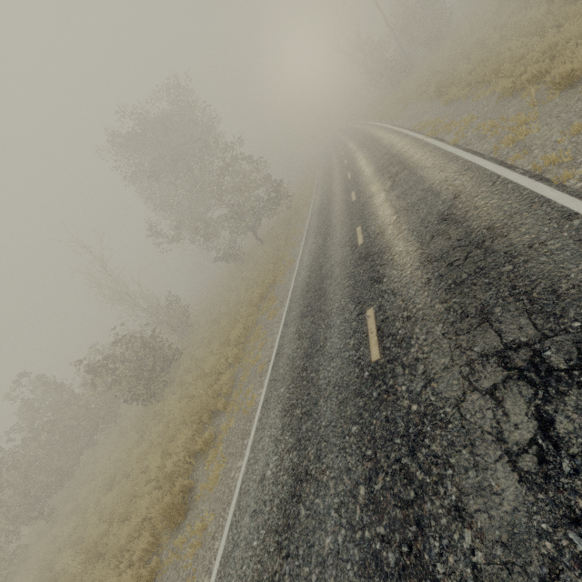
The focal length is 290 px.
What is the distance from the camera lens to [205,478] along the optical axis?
7.41m

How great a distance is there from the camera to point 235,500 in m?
5.66

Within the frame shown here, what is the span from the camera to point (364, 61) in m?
34.9

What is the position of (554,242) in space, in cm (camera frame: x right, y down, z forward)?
(375, -69, 414)

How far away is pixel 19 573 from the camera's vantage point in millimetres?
13758

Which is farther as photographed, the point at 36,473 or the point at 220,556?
the point at 36,473

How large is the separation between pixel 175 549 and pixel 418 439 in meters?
6.25

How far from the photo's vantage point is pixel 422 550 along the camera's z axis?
2842mm

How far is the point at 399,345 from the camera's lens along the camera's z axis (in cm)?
496

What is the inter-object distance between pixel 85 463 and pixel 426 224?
80.3 feet

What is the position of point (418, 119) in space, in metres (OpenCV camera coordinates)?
(6.87, -9.22, 15.66)

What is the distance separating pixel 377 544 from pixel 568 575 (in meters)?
1.66

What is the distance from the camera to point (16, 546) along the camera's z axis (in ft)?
48.4

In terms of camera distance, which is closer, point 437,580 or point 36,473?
point 437,580

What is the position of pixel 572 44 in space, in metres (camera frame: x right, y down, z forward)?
(7.65, -6.71, 7.91)

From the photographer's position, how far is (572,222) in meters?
4.17

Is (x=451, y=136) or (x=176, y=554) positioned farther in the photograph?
(x=451, y=136)

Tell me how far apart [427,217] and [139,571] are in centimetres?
1044

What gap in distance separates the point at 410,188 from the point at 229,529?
32.6 ft

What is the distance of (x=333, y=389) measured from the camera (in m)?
5.50

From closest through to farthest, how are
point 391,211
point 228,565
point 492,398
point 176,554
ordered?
point 492,398
point 228,565
point 176,554
point 391,211

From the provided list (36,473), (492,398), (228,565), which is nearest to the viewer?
(492,398)
